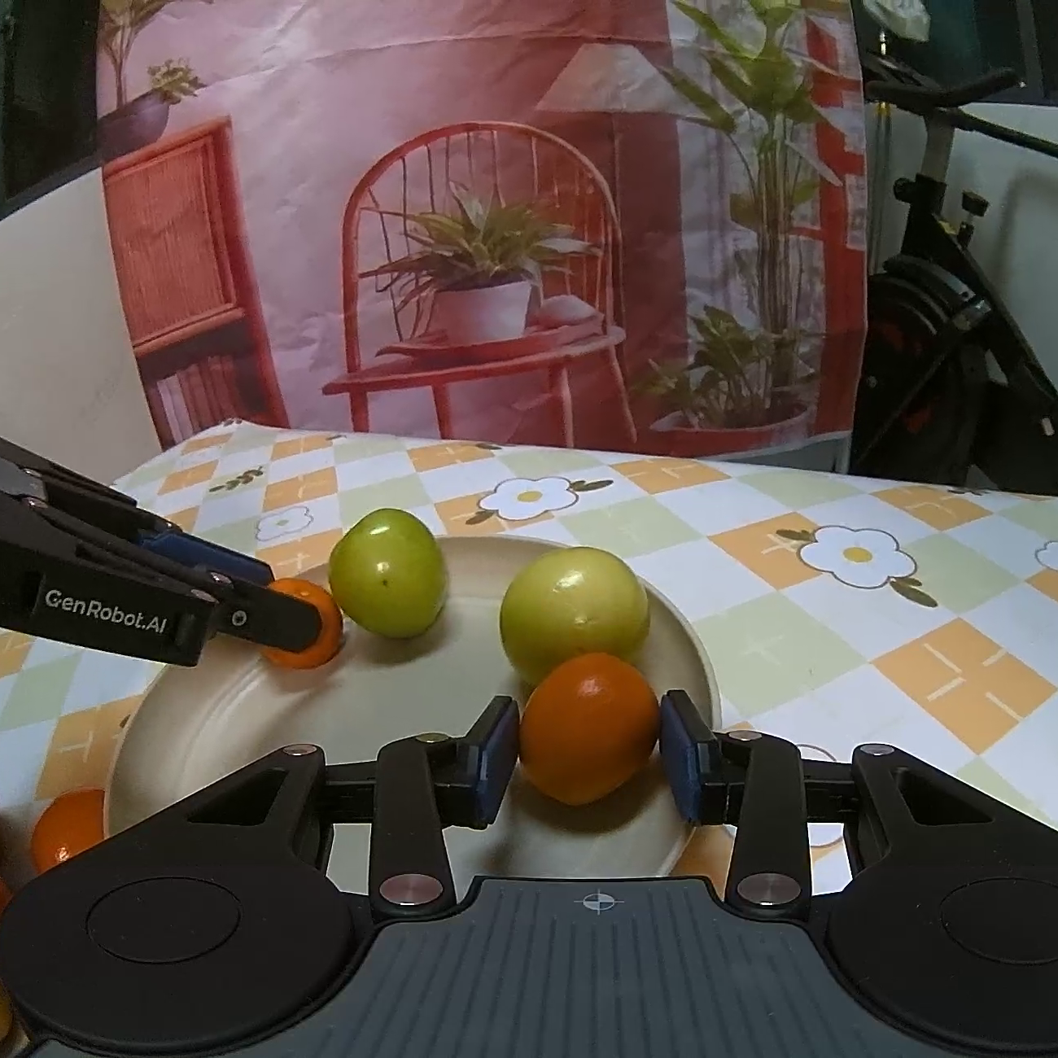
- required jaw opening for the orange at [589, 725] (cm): 4
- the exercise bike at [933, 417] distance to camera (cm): 103
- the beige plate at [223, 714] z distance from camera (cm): 19
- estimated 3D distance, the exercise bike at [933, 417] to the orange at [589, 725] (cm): 116
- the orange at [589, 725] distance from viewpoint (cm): 13
